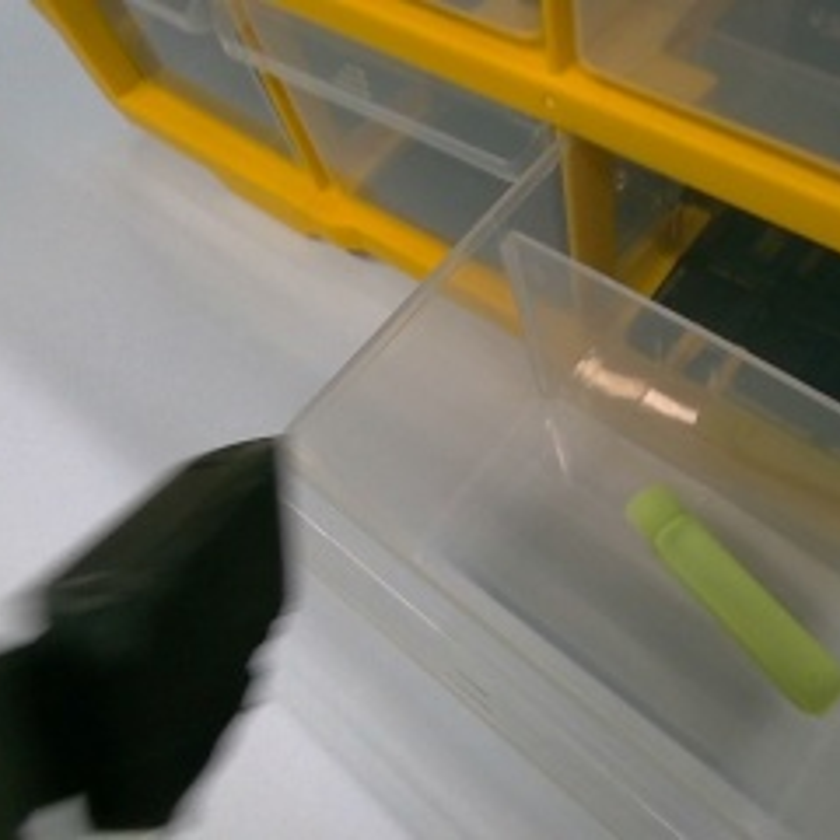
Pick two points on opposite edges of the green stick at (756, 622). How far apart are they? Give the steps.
Actual size ~ 6.6 cm
Edges: (634, 496), (833, 702)
Apparent size = sqrt((833 - 634)**2 + (702 - 496)**2) = 286 px
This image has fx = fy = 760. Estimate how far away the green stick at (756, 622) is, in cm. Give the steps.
Distance from the camera = focal length * actual size / apparent size = 760 * 6.6 / 286 = 17.5 cm
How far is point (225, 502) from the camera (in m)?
0.076
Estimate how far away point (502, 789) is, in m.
0.204
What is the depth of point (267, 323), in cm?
28.9
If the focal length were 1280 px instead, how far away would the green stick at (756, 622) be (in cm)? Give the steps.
Distance from the camera = focal length * actual size / apparent size = 1280 * 6.6 / 286 = 29.5 cm
